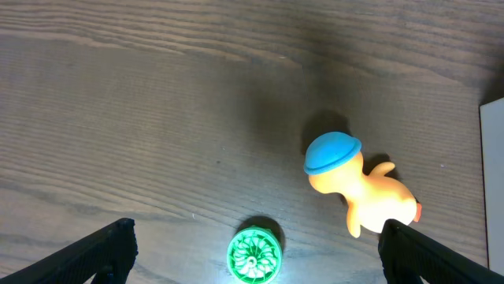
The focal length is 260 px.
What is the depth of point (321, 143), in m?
0.220
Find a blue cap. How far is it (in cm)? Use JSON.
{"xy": [333, 149], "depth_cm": 21.3}
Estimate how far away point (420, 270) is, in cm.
7.3
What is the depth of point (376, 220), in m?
0.213
